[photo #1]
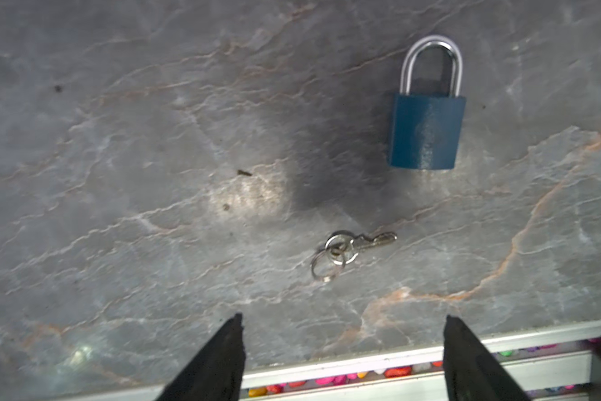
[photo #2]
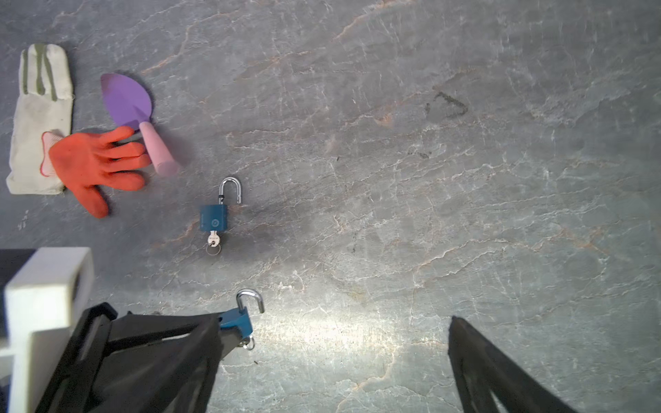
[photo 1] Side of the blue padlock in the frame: right.
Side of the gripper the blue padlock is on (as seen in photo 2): left
